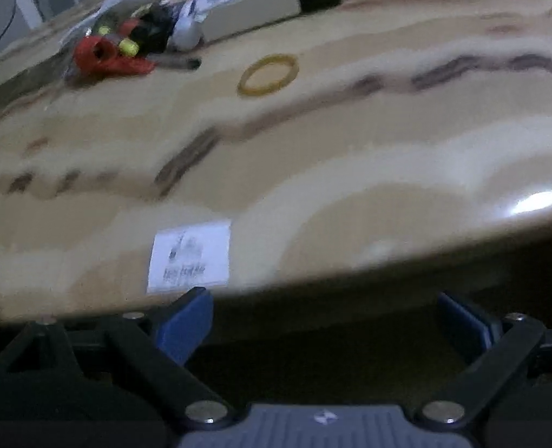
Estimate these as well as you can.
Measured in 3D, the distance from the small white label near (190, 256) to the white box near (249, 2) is 227 millimetres.
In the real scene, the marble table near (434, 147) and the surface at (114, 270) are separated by 171 millimetres, point to point.
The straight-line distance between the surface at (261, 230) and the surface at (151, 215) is 66 millimetres.
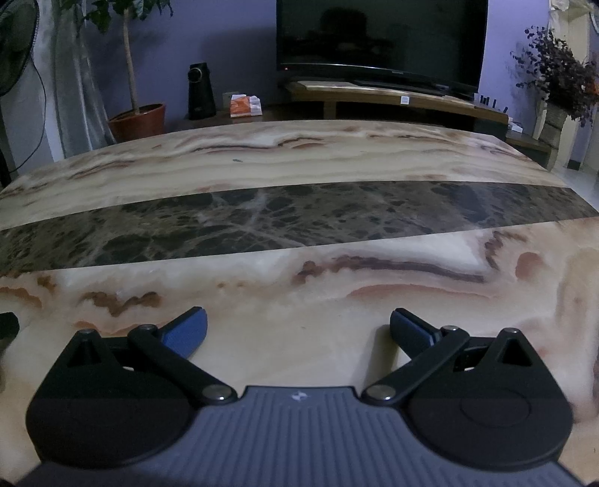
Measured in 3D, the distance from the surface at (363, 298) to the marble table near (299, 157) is 236 millimetres.
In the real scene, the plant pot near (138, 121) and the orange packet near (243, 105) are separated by 429 millimetres, point to point.
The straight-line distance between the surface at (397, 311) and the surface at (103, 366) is 133 millimetres.
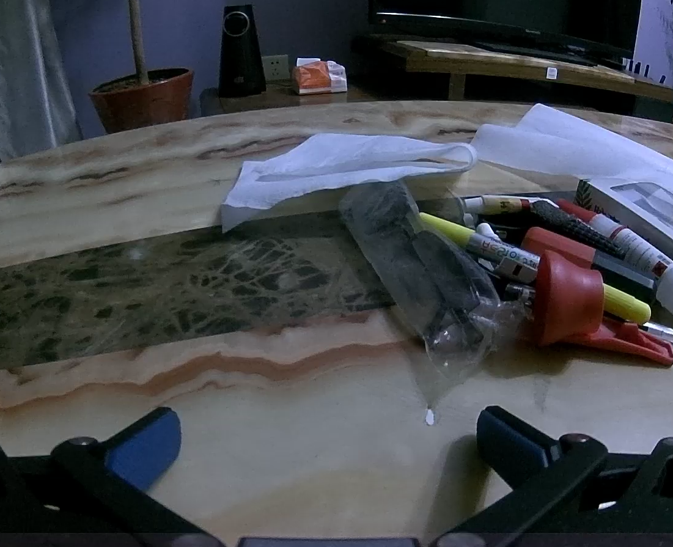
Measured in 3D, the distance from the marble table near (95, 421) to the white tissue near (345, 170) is 210 millimetres.
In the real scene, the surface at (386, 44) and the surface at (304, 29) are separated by 312 millimetres, point to point.
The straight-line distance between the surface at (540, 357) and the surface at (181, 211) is 238 millimetres.
